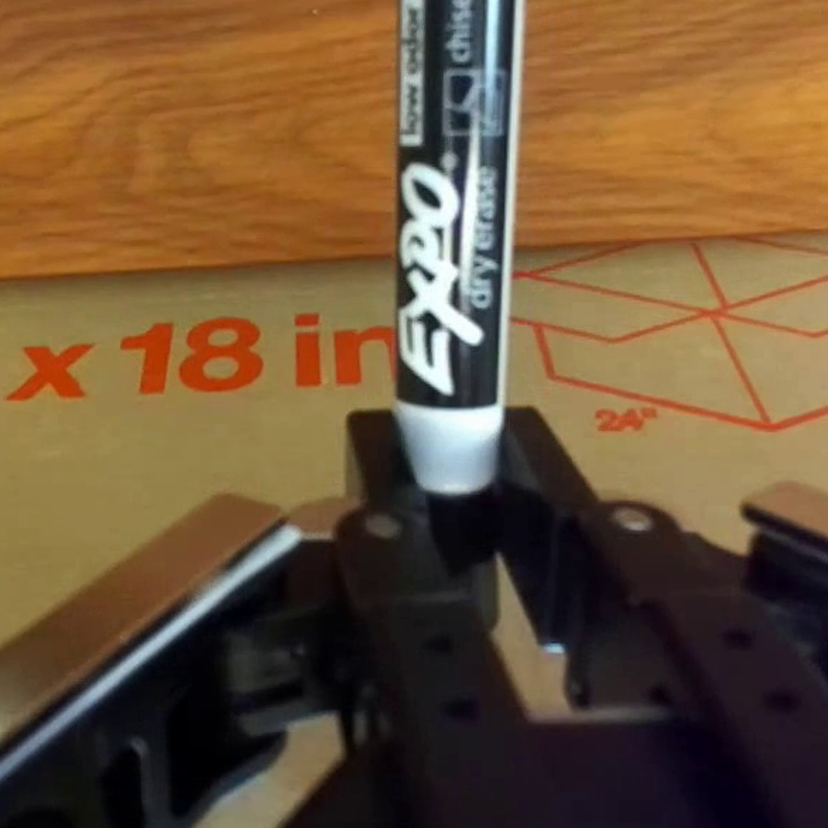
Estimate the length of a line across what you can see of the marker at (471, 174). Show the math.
Real span: about 1.6 cm
Edge pixels: (399, 174), (516, 174)
Apparent span = 516 - 399 = 117 px
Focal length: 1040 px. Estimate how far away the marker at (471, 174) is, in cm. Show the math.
Distance = focal length * real span / apparent span = 1040 * 1.6 / 117 = 14.2 cm
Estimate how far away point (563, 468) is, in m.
0.15
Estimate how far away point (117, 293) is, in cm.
30.9
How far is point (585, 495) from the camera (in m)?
0.14
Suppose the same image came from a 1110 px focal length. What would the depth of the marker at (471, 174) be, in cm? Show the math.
Distance = focal length * real span / apparent span = 1110 * 1.6 / 117 = 15.2 cm
